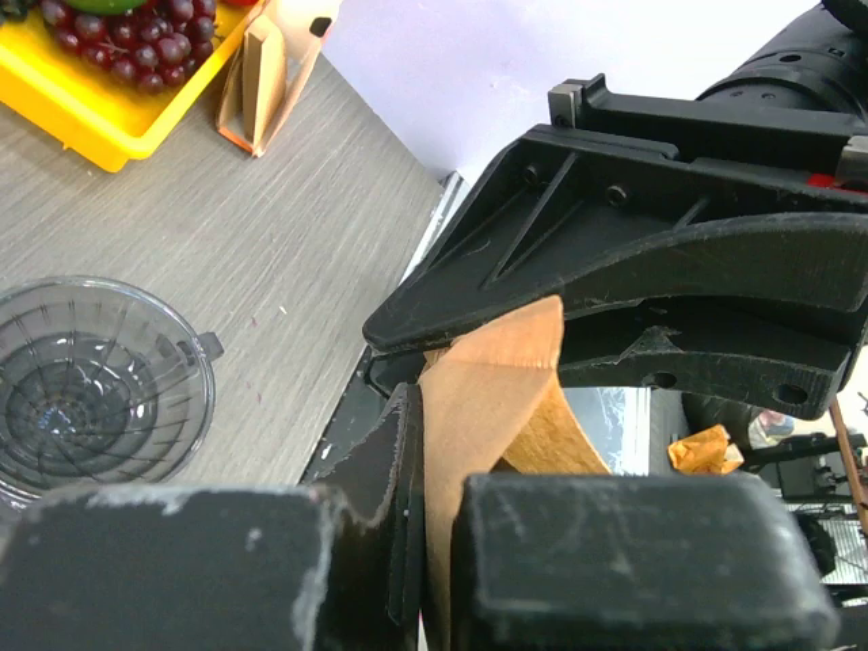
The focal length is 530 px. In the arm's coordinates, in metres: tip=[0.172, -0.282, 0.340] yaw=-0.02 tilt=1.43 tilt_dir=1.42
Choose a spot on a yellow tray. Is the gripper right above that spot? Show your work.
Yellow tray: at (103, 129)
Spot straight below the gripper: (104, 526)
Offset right in the picture ~ -0.087 m
Offset up in the picture ~ 0.261 m
Picture right, in the arm's axes = (cos(yaw), sin(yaw)) = (cos(-0.02), sin(-0.02)) = (1.000, -0.020)
Picture up, in the arm's axes = (-sin(yaw), cos(yaw)) = (0.020, 1.000)
Move = offset right * picture right + offset up * picture up = -0.087 * (1.000, -0.020) + 0.261 * (0.020, 1.000) = (-0.082, 0.263) m
New position = tip + move = (0.172, -0.282) + (-0.082, 0.263) = (0.090, -0.019) m
Distance to move = sqrt((-0.082)**2 + 0.263**2) = 0.275 m
Lined up (within 0.02 m)? 0.275 >= 0.02, so no
